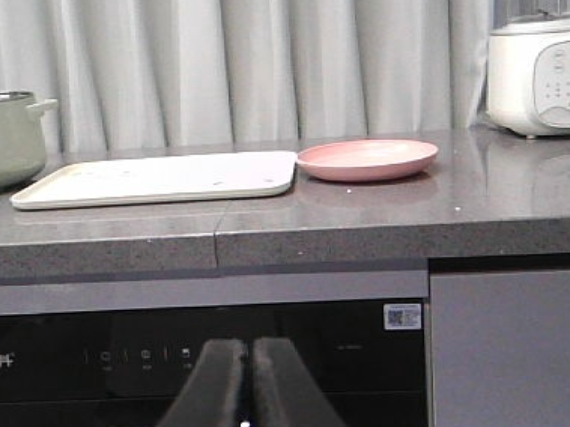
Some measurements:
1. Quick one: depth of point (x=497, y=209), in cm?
Approx. 83 centimeters.
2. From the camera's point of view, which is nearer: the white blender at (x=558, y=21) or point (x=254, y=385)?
Point (x=254, y=385).
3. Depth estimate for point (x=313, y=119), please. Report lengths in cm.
Approx. 144 centimeters.
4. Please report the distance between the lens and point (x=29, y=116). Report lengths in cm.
Approx. 112 centimeters.
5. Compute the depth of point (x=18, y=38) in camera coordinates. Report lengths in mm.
Approx. 1406 millimeters.
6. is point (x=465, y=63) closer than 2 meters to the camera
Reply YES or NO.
YES.
